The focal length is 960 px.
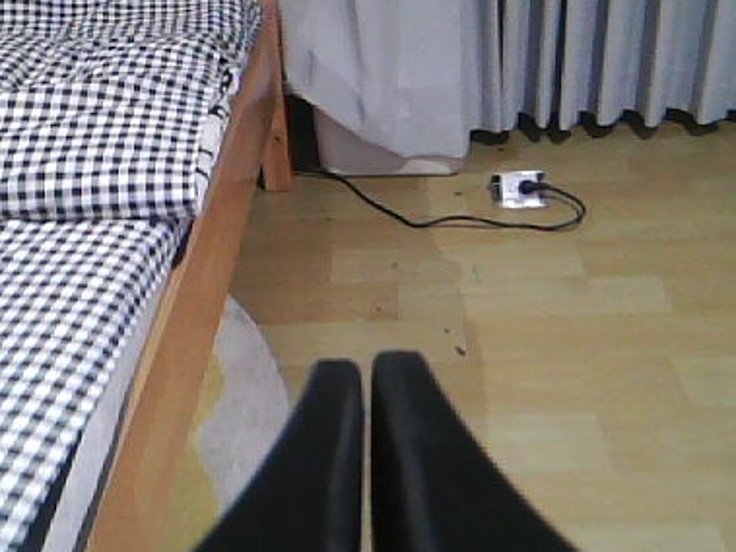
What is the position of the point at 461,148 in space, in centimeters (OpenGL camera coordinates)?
(21.1, 28.5, -214.9)

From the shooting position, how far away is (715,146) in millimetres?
2276

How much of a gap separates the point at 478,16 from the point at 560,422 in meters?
1.027

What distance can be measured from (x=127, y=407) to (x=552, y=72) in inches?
62.76

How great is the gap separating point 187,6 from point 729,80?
1.373 meters

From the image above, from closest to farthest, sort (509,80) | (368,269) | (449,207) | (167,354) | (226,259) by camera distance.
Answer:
1. (167,354)
2. (226,259)
3. (368,269)
4. (449,207)
5. (509,80)

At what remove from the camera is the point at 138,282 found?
3.124ft

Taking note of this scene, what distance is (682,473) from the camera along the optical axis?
1.417m

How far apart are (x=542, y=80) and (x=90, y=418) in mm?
1665

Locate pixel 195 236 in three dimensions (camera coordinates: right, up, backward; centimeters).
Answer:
(-19.6, 4.5, -109.7)

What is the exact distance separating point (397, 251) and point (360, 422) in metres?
1.836

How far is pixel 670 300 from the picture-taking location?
5.811ft

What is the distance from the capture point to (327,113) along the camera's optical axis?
2.053 metres

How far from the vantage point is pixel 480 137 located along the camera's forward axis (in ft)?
7.768

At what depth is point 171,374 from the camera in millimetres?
1029

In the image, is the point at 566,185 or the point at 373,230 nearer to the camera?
the point at 373,230

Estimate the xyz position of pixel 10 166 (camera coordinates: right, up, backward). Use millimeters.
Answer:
(-383, 118, -1029)

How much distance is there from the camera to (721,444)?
146.5cm

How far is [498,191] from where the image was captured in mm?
2119

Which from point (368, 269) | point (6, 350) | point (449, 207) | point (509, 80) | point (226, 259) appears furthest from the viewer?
point (509, 80)

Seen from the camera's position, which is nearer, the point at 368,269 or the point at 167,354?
the point at 167,354

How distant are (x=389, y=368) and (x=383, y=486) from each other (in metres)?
0.018

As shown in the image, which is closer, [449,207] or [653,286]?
[653,286]
